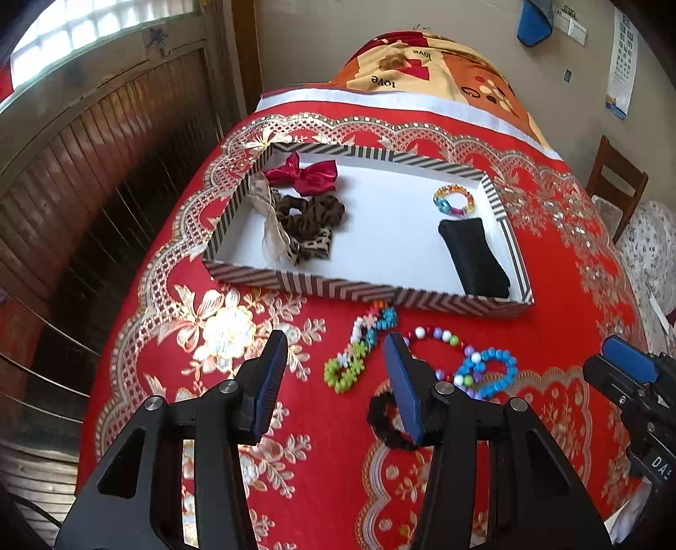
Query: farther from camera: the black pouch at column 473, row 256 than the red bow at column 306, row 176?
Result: no
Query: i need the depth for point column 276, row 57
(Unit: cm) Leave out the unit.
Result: 57.9
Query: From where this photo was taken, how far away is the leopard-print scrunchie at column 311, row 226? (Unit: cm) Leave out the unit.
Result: 27.1
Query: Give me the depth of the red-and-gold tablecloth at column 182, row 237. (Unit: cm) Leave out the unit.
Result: 29.0
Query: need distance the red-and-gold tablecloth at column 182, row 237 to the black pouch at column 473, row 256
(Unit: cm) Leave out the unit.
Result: 34.2
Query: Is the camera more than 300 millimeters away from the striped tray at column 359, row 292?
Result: no
